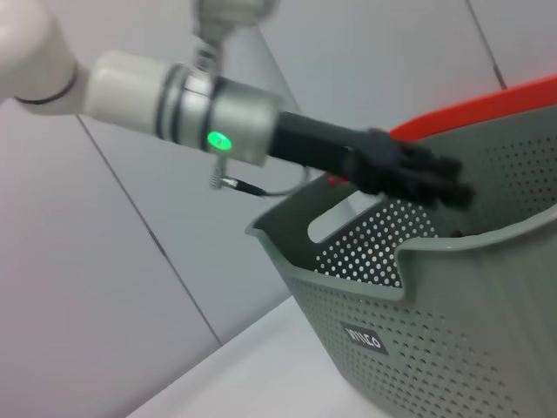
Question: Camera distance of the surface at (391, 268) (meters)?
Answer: approx. 0.615 meters

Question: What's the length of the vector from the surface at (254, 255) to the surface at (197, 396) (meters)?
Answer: approx. 0.240 meters

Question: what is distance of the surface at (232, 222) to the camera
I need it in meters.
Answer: approx. 0.842 meters

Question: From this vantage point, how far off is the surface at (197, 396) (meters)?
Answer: approx. 0.707 meters

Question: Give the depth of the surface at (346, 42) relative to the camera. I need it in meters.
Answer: approx. 0.665 meters

